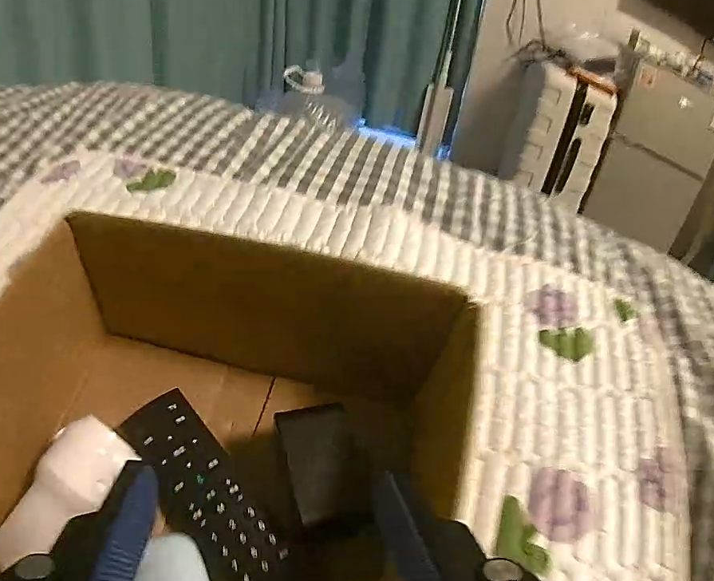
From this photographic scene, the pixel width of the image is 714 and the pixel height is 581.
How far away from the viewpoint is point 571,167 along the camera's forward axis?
60.94 inches

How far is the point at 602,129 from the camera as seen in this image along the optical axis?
56.54 inches

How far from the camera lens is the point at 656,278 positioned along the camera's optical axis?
1.382 feet

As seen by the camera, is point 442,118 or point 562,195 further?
point 442,118

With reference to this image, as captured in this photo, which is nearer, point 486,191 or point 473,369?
point 473,369

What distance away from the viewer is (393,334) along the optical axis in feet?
0.843

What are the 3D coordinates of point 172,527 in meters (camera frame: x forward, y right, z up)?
(0.220, -0.093, -0.123)

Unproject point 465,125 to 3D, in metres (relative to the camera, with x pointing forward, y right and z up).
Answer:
(2.025, 0.486, 0.713)

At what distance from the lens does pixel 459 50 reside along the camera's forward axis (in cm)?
184.7

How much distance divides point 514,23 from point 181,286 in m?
1.927

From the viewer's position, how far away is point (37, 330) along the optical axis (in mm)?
222

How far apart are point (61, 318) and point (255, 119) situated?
34.5 cm

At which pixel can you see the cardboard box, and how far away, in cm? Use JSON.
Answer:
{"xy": [278, 281], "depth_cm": 24.5}

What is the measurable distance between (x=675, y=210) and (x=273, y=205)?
169.2 cm

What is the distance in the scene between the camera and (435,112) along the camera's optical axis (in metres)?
2.026

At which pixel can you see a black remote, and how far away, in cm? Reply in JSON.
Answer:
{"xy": [214, 496], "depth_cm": 23.1}

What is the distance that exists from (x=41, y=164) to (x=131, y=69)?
109.2cm

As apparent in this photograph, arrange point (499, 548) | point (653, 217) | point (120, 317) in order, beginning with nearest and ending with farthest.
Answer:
point (499, 548)
point (120, 317)
point (653, 217)

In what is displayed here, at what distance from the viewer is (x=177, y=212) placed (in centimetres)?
38.3
